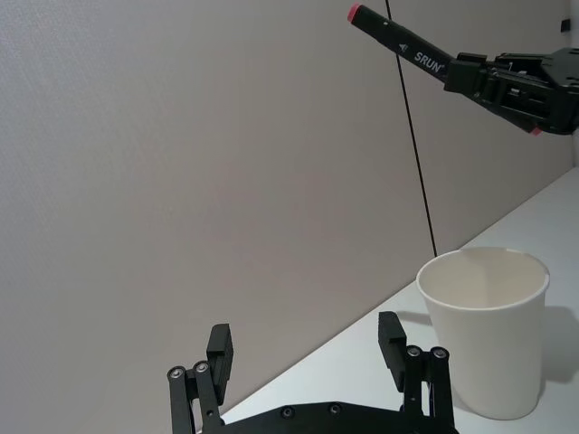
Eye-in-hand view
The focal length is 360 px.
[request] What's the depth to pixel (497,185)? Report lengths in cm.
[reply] 56.1
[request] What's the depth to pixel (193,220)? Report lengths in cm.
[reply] 32.5
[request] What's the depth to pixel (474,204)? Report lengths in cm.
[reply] 53.4
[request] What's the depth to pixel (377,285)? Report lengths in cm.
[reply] 44.6
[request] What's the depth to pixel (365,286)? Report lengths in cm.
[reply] 43.5
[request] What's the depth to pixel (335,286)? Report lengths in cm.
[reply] 41.2
